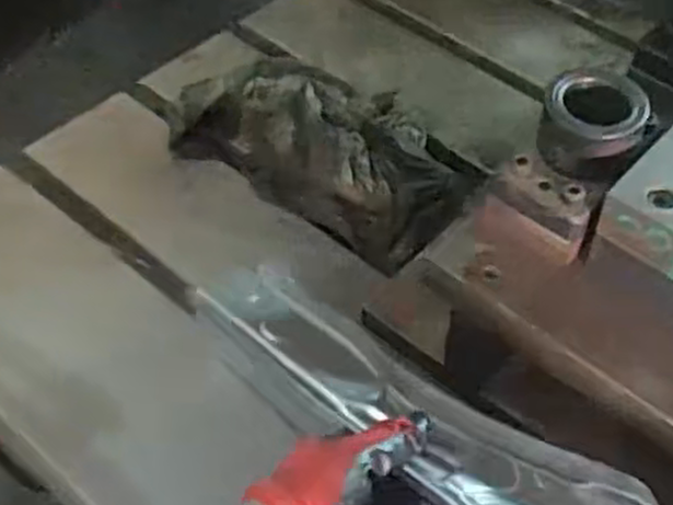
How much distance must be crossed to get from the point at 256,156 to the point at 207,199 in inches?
3.03

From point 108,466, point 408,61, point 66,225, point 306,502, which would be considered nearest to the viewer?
point 306,502

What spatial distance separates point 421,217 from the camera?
810 millimetres

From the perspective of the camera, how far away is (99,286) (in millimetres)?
789

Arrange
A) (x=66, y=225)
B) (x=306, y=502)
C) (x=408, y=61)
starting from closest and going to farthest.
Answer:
(x=306, y=502) < (x=66, y=225) < (x=408, y=61)

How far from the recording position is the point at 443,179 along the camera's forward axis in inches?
32.11

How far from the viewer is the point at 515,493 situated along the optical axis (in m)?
0.504

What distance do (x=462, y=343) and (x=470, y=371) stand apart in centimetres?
2.3

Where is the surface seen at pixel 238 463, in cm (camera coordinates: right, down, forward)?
(-8.0, 17.7, 72.1)

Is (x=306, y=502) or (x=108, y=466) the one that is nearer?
(x=306, y=502)

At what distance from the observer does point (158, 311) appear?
2.542 ft

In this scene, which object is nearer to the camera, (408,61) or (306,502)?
(306,502)

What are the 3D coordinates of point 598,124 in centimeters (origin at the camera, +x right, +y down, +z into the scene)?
(17.7, -8.6, 56.1)

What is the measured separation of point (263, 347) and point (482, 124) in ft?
1.389

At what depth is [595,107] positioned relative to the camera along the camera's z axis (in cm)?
56.8

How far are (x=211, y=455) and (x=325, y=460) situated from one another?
0.784 ft

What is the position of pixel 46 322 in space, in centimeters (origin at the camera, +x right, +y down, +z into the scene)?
(-24.2, 6.0, 75.2)

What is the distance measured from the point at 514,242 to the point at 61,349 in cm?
38.7

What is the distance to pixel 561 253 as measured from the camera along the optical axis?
0.596 m

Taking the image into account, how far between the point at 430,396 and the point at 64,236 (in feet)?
1.337

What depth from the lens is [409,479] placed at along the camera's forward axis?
513 mm

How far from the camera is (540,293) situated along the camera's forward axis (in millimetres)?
605
